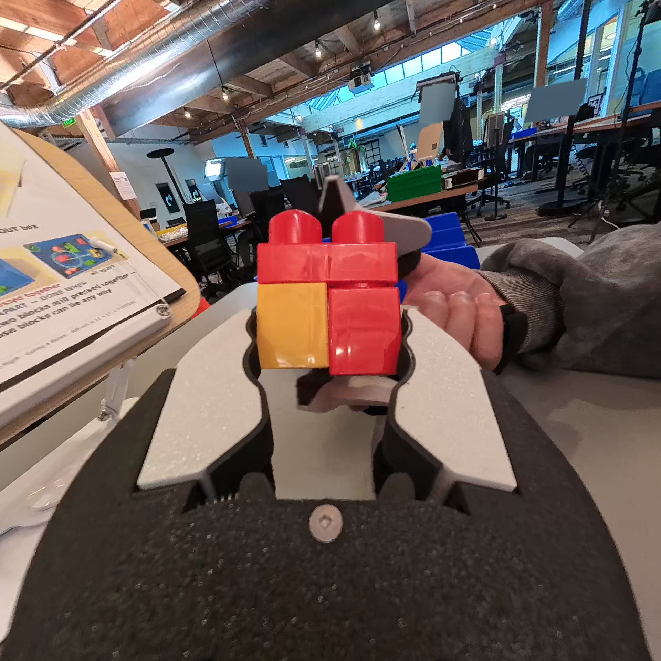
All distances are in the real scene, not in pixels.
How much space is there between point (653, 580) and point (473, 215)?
4.44m

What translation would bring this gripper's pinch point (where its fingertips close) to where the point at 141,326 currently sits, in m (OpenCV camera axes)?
(-0.155, 0.007, 0.086)

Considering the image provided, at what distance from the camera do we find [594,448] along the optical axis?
0.611 ft

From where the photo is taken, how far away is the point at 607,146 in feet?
8.82

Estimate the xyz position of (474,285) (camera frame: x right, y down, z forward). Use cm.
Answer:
(10.7, -3.4, 20.6)

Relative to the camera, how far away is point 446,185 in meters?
1.51

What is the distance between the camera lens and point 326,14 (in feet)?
10.49

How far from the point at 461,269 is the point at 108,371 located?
0.29 metres

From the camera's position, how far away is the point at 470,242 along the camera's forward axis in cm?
285.6

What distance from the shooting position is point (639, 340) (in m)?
0.21

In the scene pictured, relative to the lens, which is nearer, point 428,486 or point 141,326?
point 428,486

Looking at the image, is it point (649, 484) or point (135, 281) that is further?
point (135, 281)

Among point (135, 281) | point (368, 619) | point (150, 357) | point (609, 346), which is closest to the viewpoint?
point (368, 619)

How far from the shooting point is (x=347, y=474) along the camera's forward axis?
213 millimetres

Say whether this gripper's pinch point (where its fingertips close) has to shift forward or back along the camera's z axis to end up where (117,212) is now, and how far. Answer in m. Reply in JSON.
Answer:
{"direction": "forward", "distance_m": 0.148}

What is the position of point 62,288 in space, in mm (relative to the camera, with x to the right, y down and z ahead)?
(-213, -34, 221)

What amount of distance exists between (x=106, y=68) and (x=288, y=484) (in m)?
5.58

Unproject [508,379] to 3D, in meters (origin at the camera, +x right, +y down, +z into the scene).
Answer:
(0.166, 0.046, 0.258)

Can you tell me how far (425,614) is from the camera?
0.04m

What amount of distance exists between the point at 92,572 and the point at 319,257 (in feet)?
0.37

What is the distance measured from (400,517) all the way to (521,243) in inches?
9.84

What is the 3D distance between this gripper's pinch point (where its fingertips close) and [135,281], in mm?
223

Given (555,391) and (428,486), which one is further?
(555,391)

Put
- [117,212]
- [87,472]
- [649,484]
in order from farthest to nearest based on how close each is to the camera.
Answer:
[117,212]
[649,484]
[87,472]

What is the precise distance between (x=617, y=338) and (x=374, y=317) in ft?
0.76

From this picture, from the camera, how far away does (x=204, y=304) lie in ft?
6.12

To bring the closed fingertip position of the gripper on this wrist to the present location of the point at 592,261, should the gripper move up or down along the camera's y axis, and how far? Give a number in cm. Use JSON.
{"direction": "up", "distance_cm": 4.6}
